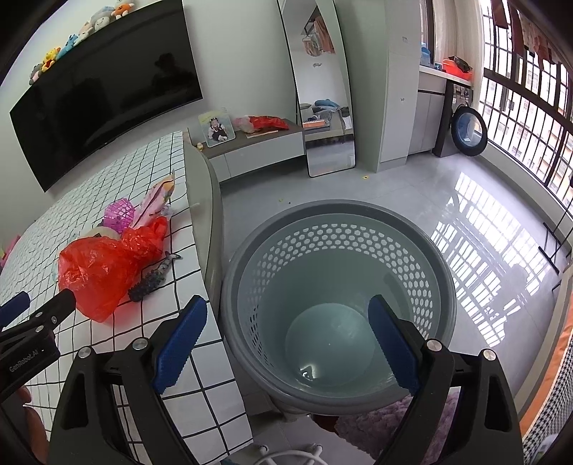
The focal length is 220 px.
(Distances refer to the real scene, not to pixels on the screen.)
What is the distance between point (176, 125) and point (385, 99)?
1.388 metres

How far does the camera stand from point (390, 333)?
0.084 meters

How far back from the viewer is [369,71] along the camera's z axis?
1.061 m

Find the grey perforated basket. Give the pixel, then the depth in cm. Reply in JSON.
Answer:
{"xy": [337, 229], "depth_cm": 32.6}

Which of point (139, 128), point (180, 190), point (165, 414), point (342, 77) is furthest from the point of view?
point (342, 77)

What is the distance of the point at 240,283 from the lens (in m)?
0.250

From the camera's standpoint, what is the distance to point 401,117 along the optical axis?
4.116 feet

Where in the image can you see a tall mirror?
(319, 89)

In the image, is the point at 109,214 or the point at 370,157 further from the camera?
the point at 370,157

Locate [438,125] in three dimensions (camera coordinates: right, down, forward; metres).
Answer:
(1.424, -1.121, 1.498)

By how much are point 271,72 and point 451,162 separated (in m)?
1.885

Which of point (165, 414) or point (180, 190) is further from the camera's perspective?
point (180, 190)

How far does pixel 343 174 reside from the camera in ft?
5.201

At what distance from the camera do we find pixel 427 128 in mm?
1489

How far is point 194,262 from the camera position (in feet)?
0.720

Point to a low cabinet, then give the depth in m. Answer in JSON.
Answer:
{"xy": [258, 150], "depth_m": 1.300}

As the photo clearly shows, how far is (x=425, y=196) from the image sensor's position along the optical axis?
4.452 feet

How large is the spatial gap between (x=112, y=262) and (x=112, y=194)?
1.148 ft

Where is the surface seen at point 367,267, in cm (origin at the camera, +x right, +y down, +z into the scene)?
(13.3, 3.8, 34.9)

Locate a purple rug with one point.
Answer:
(380, 419)

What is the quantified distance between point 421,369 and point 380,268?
0.292 meters
